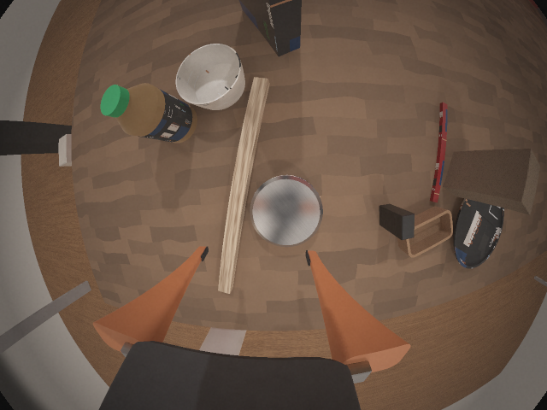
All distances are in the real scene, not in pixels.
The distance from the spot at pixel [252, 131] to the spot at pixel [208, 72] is 120 mm.
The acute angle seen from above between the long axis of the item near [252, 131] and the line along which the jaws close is 81 deg.
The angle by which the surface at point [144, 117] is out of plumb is 31 deg.
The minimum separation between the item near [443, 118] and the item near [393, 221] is 72 mm.
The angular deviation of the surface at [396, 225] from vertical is 0 deg.
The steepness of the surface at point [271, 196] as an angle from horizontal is 0 deg.
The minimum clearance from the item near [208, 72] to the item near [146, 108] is 7 mm.
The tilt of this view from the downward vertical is 11 deg.
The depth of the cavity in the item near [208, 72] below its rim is 44 mm.
